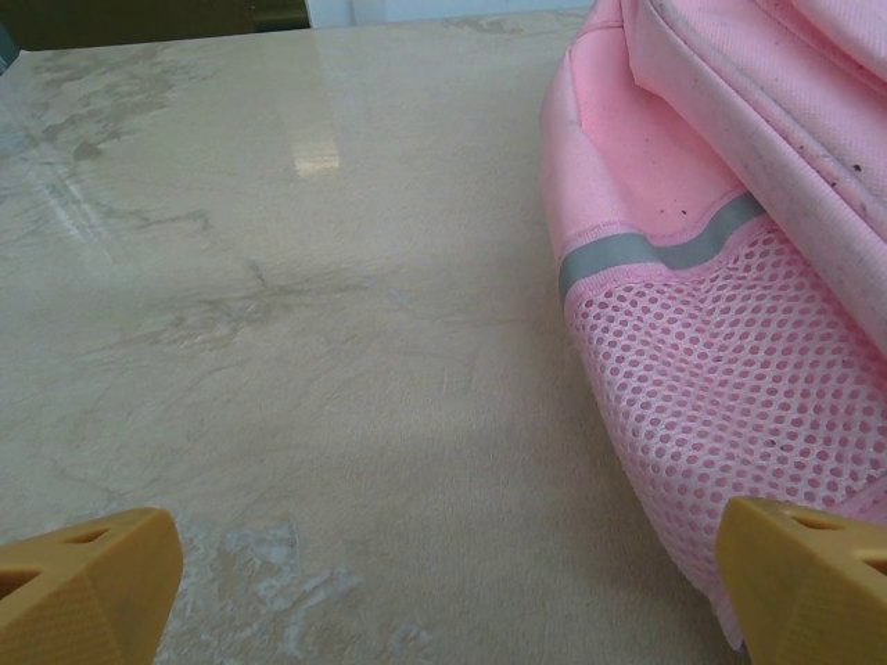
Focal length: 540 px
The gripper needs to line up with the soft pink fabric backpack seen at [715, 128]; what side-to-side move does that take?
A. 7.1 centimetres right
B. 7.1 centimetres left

A

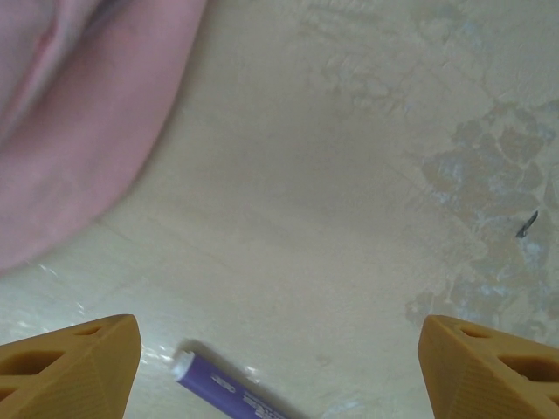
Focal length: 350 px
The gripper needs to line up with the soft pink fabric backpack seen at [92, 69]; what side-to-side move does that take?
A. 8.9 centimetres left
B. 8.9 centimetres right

A

